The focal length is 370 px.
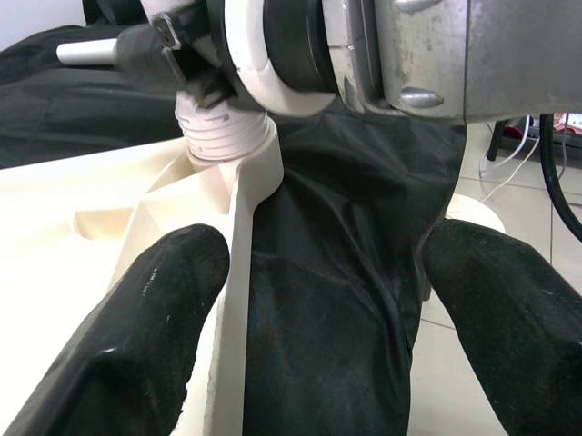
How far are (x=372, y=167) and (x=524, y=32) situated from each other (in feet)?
0.48

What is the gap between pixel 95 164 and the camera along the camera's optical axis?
214 millimetres

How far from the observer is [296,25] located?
0.343ft

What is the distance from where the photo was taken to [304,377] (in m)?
0.15

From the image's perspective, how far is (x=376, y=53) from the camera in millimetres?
103

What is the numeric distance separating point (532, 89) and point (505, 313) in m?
0.05

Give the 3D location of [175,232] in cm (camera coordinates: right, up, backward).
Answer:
(-2.9, -0.5, -8.8)

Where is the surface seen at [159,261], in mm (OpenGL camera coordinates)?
(-27, -10, -73)

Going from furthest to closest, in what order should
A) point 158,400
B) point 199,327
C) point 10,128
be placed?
point 10,128, point 199,327, point 158,400

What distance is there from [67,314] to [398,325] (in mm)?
152

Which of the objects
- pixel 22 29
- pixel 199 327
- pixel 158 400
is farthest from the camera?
pixel 22 29

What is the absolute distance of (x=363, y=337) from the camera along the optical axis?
15.7 centimetres

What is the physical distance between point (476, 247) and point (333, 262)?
105mm

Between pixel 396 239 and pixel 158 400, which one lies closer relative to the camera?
pixel 158 400

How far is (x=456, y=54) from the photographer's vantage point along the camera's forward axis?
0.09 meters

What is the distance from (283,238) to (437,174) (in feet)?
0.33

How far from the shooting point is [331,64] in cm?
10.9

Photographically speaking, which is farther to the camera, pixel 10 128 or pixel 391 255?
pixel 10 128

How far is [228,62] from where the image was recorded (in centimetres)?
12.3

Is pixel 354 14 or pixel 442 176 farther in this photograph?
pixel 442 176

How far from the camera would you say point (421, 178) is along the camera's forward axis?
21.7cm

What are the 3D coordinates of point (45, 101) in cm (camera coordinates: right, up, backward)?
(-22.4, 10.0, -32.5)
